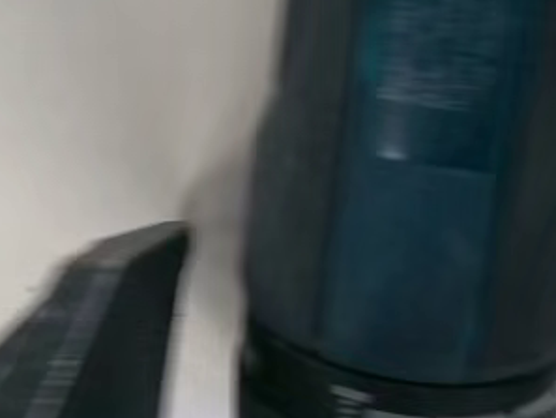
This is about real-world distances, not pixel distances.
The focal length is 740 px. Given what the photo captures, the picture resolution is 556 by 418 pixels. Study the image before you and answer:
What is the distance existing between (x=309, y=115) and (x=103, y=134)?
35 millimetres

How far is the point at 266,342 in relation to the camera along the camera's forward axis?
85mm

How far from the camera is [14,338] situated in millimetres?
72

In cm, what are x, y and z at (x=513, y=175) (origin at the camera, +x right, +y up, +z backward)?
(2.2, 0.3, -6.8)

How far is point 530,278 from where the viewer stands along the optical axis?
2.87 inches

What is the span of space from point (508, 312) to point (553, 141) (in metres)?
0.02

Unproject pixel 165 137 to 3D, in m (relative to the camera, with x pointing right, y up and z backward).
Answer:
(-0.014, 0.009, -0.097)

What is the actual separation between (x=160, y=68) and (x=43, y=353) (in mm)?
38

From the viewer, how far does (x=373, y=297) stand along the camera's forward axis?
0.07 meters

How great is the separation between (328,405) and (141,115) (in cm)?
4.3

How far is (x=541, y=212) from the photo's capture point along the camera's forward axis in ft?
0.23

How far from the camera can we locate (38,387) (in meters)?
0.07

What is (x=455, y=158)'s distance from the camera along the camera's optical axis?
0.221ft

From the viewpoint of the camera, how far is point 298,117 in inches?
2.91

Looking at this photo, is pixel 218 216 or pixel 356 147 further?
pixel 218 216

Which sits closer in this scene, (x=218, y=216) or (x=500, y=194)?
(x=500, y=194)

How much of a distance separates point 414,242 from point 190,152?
0.04 m

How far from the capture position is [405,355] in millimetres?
76

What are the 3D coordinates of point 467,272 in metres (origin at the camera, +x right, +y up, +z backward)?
(0.019, -0.006, -0.071)

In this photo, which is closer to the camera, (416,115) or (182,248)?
(416,115)

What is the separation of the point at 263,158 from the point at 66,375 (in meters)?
0.03
